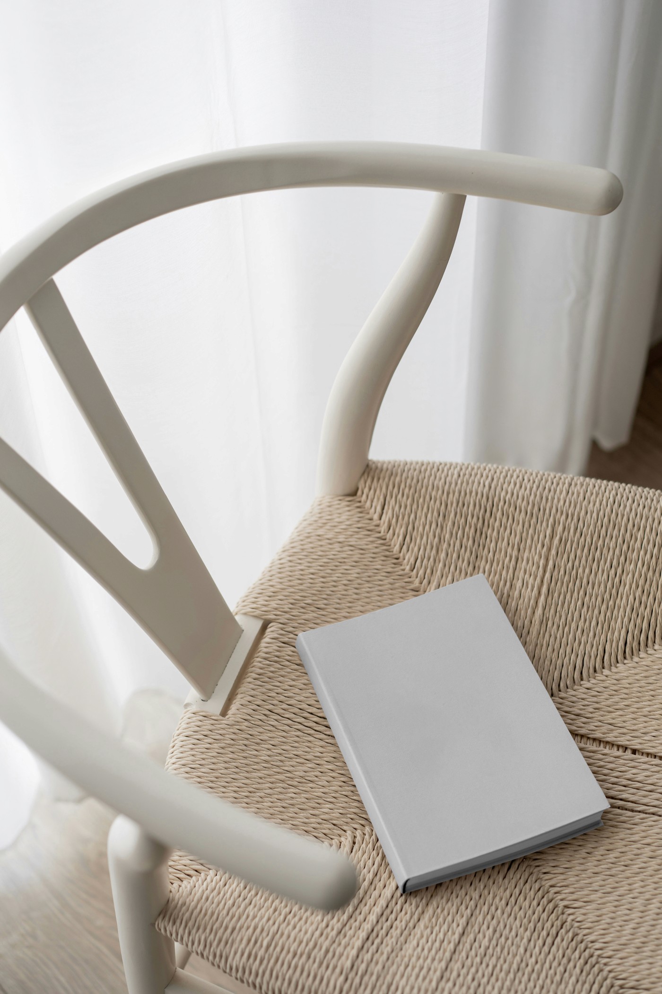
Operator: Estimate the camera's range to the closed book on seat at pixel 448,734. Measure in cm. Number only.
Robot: 102.2
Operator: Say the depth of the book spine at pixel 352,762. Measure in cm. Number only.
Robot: 100.9
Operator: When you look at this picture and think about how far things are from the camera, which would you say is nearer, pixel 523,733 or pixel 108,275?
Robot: pixel 523,733
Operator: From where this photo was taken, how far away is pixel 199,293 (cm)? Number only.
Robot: 127.8
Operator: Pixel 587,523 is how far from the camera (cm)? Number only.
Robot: 113.2
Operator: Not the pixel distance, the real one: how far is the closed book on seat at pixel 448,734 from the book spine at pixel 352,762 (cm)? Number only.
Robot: 7.7
